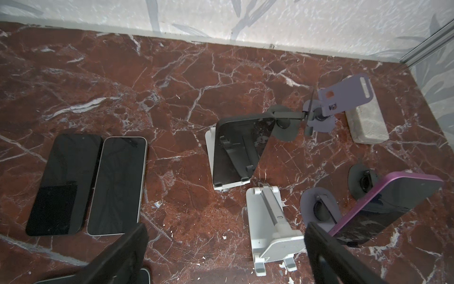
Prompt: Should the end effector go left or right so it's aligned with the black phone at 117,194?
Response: left

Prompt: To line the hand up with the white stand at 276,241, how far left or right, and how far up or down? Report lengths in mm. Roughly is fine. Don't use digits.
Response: right: sixty millimetres / down: ninety-seven millimetres

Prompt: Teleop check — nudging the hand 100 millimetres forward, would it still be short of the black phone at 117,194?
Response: yes

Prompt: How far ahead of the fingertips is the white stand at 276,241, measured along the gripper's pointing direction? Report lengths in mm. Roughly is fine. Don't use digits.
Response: fifty-five millimetres

